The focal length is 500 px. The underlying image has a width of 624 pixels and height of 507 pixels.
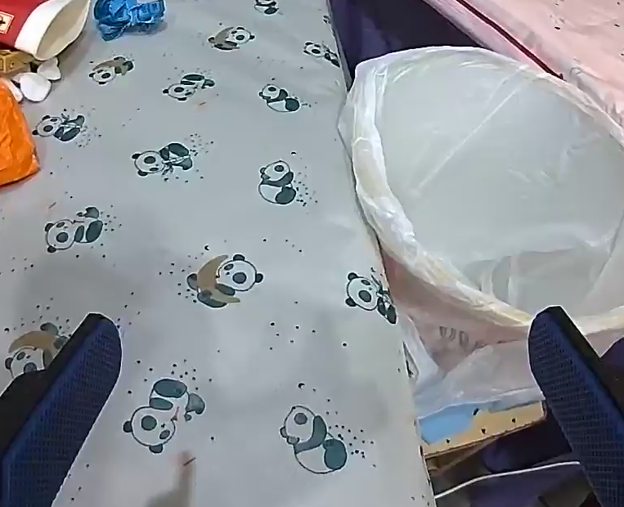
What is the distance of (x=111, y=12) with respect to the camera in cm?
35.3

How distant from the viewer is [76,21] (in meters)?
0.33

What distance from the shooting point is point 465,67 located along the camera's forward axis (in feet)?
1.24

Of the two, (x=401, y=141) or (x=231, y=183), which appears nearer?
(x=231, y=183)

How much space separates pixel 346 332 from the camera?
24.2cm

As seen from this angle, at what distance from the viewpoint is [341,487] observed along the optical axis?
199 mm

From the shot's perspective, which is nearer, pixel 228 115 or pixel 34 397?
pixel 34 397

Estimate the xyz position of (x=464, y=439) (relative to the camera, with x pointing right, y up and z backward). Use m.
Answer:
(0.145, -0.185, -0.458)

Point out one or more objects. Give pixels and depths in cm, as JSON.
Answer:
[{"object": "white liner", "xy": [514, 193], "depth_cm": 45.7}, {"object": "pink-covered shelf", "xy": [612, 21], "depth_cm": 46.5}, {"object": "blue glove", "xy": [129, 11], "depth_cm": 35.6}]

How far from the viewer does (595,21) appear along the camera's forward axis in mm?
454

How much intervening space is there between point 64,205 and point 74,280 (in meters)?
0.05

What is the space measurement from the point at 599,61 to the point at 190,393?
425 mm

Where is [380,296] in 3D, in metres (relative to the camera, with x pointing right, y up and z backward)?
(0.035, -0.023, -0.261)

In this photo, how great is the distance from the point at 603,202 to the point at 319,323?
279 mm

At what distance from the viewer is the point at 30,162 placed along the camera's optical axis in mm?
270

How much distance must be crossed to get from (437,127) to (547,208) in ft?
0.43

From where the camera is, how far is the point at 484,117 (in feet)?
1.36

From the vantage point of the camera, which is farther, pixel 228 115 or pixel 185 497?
pixel 228 115
